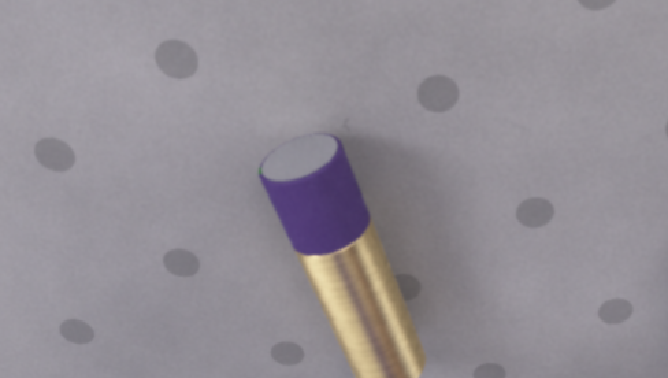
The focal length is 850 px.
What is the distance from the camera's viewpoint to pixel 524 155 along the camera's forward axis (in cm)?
14.3

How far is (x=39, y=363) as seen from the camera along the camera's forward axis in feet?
0.59

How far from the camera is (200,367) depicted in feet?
0.58

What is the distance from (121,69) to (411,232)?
5.6cm

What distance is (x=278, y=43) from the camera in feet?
0.44

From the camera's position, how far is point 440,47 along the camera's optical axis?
13.3 cm

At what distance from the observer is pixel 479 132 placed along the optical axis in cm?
14.1

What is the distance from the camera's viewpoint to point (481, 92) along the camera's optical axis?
137mm

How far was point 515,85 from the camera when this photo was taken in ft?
0.44

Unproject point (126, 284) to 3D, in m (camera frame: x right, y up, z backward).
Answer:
(-0.039, -0.018, -0.166)

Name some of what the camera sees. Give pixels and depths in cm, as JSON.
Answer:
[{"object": "battery", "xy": [344, 260], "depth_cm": 14.1}]

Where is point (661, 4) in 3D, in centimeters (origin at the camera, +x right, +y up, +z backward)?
(5.0, 2.8, -12.6)
